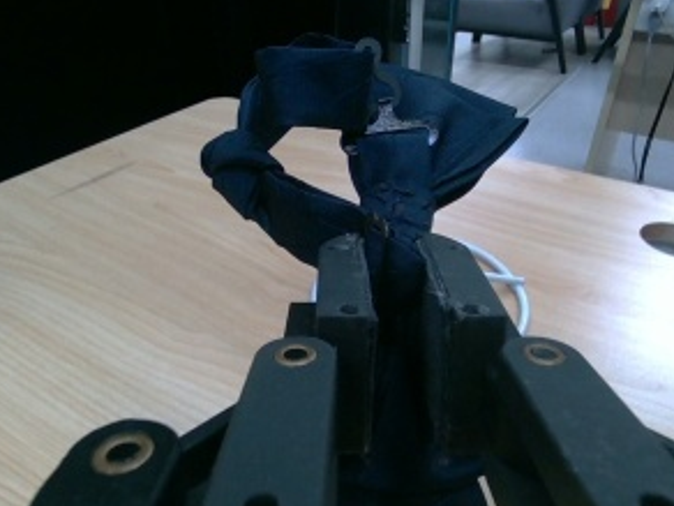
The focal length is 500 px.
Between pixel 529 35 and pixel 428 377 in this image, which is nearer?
pixel 428 377

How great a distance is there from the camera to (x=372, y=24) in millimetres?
1402

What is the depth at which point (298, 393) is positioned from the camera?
62 millimetres

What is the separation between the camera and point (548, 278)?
0.335 metres

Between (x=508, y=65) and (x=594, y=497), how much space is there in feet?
11.142

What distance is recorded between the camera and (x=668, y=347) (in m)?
0.280

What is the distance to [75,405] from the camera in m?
0.262

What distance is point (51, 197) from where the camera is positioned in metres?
0.451

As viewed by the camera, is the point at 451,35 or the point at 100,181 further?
the point at 451,35

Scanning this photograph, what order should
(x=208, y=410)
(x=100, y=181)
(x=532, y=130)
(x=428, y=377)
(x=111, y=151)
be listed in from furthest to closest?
(x=532, y=130), (x=111, y=151), (x=100, y=181), (x=208, y=410), (x=428, y=377)

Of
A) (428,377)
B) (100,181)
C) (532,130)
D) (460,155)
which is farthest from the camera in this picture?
(532,130)

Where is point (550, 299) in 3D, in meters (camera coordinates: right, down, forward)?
(0.137, 0.030, 0.317)

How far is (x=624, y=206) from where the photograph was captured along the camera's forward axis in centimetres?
41.1

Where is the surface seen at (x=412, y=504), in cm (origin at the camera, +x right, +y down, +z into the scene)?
(1.3, 4.4, 8.7)

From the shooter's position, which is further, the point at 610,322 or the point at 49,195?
the point at 49,195

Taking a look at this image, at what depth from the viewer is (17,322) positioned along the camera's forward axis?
1.041 feet

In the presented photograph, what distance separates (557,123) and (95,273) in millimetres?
2296

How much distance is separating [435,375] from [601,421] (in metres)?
0.028

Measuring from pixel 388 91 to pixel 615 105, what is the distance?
145.7cm

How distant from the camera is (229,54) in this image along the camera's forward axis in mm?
1298

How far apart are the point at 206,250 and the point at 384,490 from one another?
310 mm

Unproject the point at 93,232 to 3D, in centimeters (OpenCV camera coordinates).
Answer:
(-19.2, -1.7, 40.1)

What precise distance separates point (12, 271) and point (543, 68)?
10.576 feet
